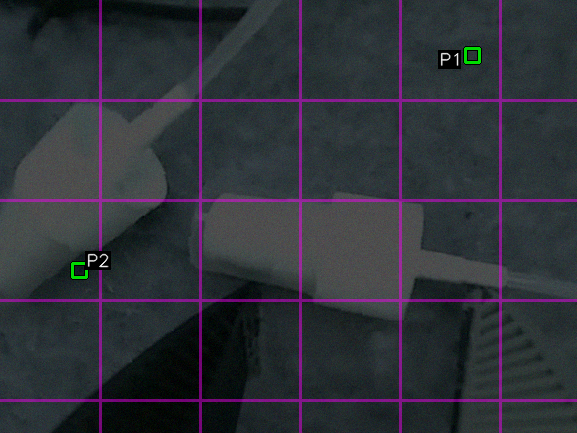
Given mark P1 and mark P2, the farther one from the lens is mark P2.
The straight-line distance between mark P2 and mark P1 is 0.092 m.
